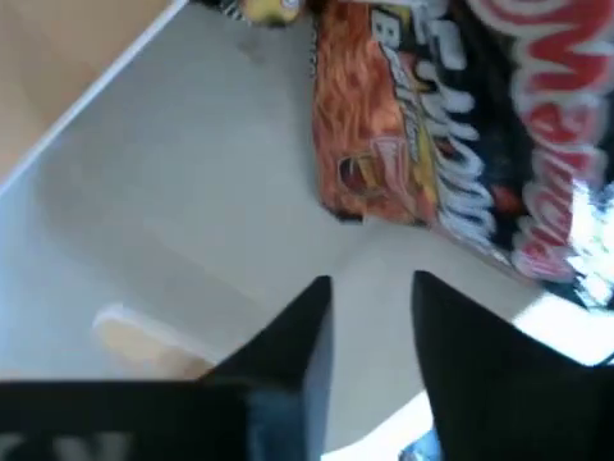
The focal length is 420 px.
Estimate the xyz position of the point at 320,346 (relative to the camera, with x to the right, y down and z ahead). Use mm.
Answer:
(2, 20, 72)

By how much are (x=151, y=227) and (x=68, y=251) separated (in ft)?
0.10

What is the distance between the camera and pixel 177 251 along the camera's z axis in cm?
17.9

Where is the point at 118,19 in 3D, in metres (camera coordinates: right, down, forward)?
(-0.059, -0.066, 0.131)

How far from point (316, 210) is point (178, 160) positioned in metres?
0.06

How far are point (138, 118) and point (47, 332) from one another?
10.2 centimetres

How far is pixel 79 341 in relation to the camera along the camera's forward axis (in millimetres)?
188

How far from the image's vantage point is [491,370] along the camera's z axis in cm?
6.1

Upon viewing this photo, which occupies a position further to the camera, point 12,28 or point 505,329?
point 12,28

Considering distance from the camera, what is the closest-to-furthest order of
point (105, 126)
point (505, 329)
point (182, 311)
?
point (505, 329), point (105, 126), point (182, 311)

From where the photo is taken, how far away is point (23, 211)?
15.2cm

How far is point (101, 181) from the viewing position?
6.10 inches

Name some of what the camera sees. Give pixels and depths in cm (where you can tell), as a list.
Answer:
- small white tray (70, 167): 14.9 cm
- dark packet (456, 141)

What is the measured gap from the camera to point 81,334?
0.19 metres

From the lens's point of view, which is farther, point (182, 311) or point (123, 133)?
point (182, 311)

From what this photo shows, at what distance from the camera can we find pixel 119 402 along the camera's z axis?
0.04m

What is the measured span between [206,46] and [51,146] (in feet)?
0.20

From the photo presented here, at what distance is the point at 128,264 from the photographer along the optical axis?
0.18 metres
